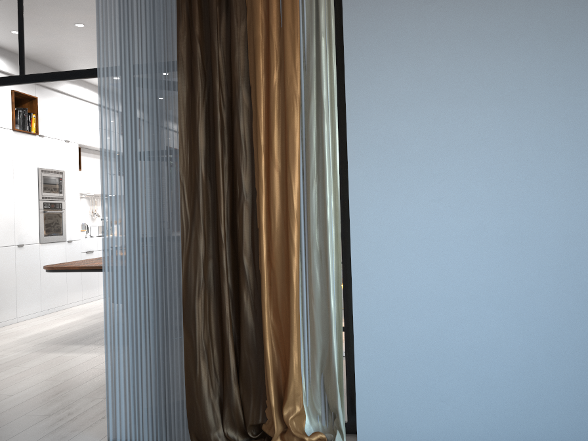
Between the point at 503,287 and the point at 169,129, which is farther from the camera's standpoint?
the point at 169,129

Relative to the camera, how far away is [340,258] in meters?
2.95

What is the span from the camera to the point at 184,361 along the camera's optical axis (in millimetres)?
3129

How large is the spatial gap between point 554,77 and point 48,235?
6611 mm

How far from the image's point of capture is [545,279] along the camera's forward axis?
2832mm

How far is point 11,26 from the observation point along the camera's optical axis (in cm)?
363

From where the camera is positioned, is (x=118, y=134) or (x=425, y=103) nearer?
(x=425, y=103)

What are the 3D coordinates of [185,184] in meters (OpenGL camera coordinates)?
(-0.56, 0.19, -2.98)

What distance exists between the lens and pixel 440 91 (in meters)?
2.91

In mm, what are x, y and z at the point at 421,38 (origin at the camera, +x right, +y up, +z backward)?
(644, 919, -2925)

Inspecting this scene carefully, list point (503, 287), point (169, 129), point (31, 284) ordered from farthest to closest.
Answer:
point (31, 284)
point (169, 129)
point (503, 287)

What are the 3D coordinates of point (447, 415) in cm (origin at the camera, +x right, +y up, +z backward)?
(77, -97, -293)

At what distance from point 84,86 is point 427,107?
7085 mm

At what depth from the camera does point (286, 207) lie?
297 centimetres

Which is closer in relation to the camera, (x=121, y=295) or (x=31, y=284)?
(x=121, y=295)

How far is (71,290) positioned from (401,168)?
668 centimetres

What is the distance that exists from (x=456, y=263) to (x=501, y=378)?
0.60 metres

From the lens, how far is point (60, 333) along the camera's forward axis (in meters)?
6.39

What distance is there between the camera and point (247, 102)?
3018 millimetres

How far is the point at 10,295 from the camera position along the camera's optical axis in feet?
23.2

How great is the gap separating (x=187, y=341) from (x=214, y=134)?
41.7 inches

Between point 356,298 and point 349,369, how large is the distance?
472 mm

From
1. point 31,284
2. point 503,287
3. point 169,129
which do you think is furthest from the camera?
point 31,284
